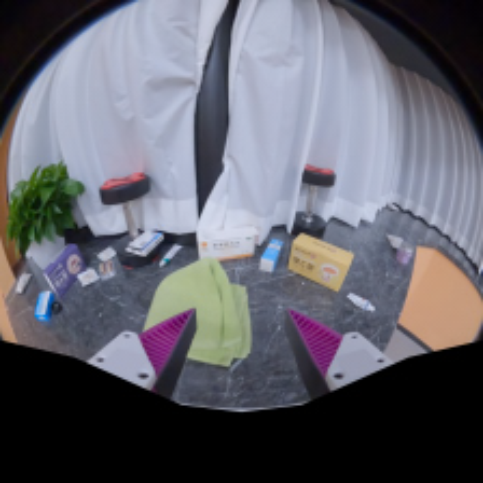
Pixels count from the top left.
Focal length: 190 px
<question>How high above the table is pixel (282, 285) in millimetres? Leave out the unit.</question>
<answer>0</answer>
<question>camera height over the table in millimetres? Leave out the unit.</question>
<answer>356</answer>
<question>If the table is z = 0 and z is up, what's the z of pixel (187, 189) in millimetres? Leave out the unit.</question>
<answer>207</answer>
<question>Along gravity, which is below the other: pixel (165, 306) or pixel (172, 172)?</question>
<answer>pixel (165, 306)</answer>
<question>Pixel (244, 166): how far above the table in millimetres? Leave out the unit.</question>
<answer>269</answer>
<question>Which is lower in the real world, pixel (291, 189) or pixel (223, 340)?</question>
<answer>pixel (223, 340)</answer>
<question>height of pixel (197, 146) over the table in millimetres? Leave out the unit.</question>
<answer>329</answer>
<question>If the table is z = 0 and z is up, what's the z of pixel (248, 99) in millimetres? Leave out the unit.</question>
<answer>467</answer>
